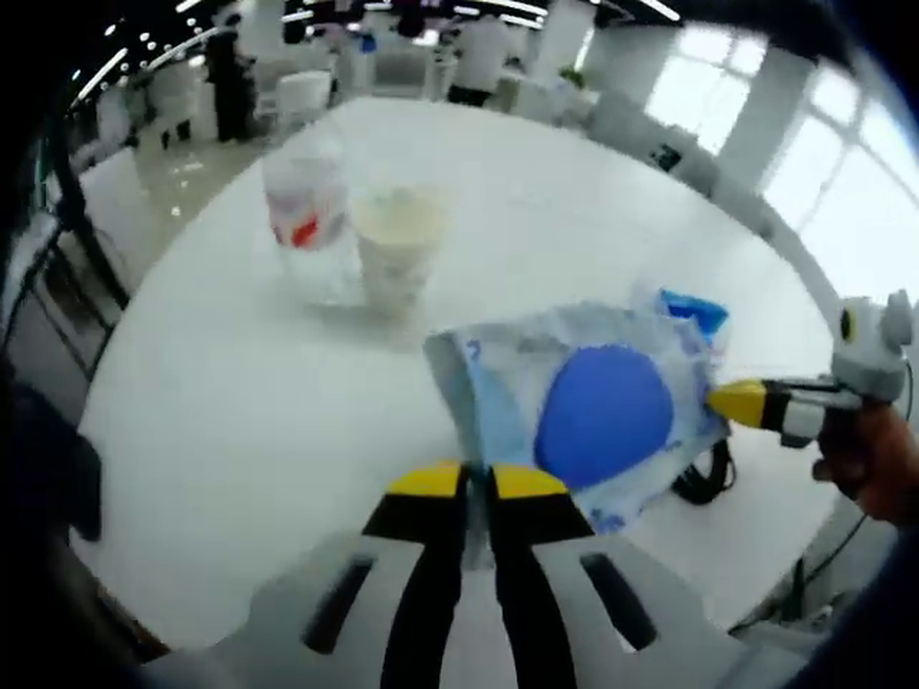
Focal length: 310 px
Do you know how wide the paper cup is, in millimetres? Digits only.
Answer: 51
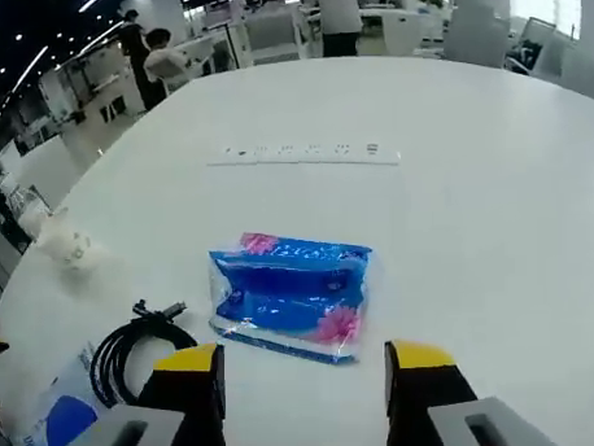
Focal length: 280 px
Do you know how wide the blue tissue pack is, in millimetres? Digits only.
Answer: 92
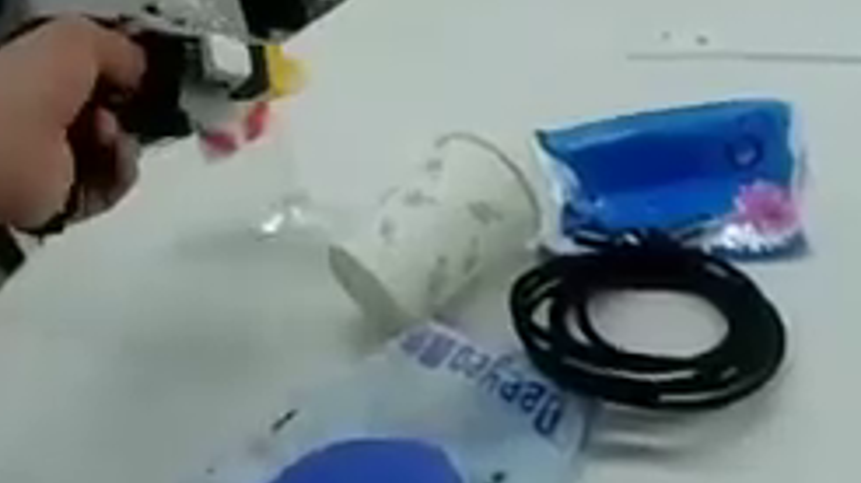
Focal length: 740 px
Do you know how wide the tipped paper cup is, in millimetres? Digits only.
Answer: 62
